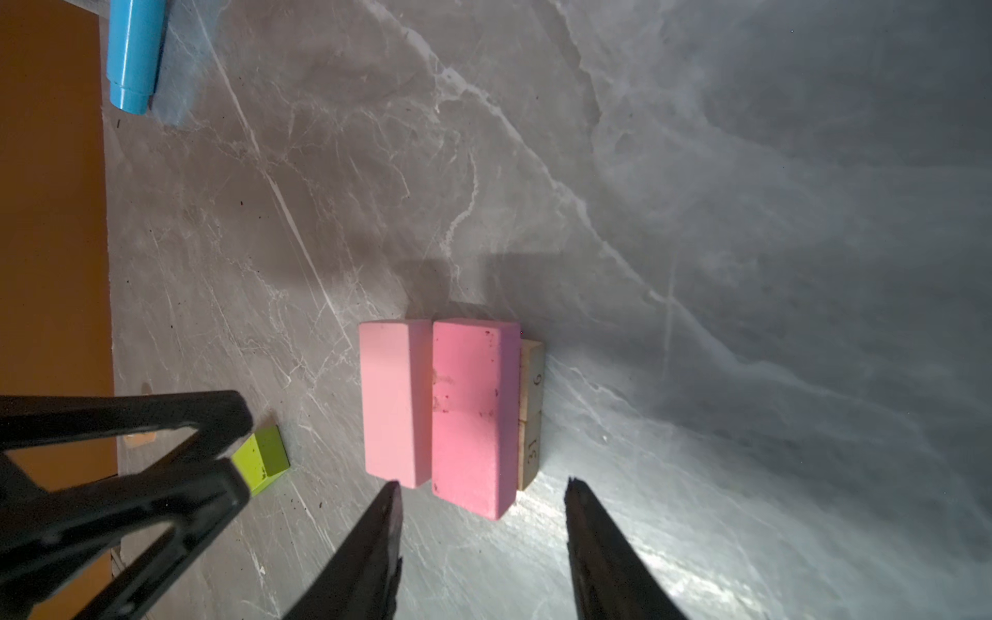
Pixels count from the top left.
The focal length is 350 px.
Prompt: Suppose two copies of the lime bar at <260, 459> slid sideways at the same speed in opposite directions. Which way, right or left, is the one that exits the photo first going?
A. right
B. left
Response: B.

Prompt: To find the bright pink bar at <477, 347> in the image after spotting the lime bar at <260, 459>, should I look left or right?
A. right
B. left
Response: A.

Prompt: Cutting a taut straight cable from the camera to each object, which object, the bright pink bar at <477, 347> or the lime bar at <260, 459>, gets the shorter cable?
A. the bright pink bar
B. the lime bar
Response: A.

